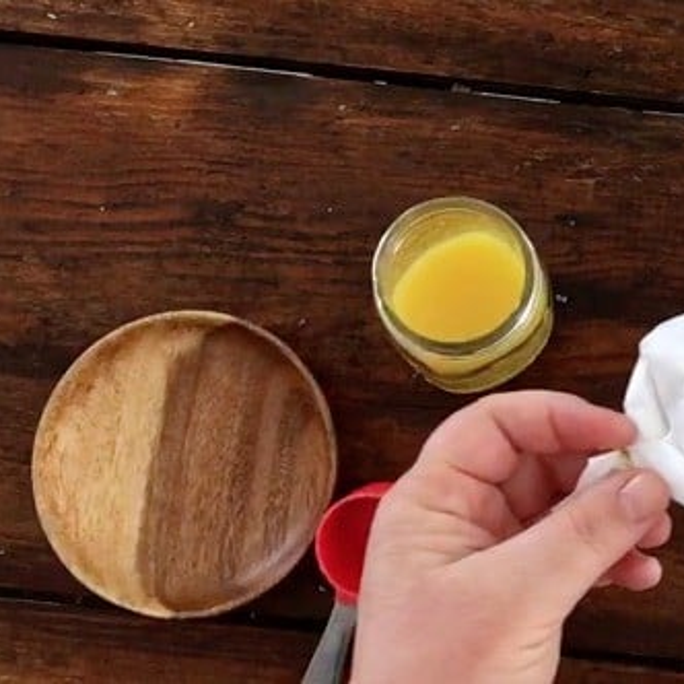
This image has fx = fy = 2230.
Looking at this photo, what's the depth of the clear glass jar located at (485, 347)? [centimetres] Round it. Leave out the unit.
88

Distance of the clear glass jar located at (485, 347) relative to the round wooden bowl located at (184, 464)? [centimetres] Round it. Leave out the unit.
14

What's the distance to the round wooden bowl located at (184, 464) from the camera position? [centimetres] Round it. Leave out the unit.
92

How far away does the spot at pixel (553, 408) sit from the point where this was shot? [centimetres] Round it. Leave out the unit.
82

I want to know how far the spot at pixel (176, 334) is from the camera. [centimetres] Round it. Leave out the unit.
93

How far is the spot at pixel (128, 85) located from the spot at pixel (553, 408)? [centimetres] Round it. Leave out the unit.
26

